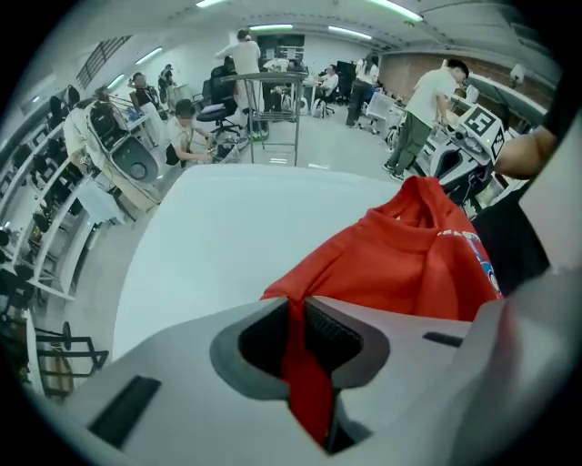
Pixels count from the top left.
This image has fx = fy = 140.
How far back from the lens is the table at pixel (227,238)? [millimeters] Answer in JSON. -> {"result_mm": 167}
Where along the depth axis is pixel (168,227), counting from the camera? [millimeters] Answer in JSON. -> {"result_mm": 167}
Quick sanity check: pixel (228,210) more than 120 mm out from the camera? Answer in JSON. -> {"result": true}
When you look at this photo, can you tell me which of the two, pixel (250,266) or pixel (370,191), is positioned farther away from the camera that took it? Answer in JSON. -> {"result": "pixel (370,191)"}
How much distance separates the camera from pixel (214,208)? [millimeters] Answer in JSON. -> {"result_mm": 189}
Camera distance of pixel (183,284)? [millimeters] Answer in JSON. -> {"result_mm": 132}
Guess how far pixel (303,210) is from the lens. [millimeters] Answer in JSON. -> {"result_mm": 195}
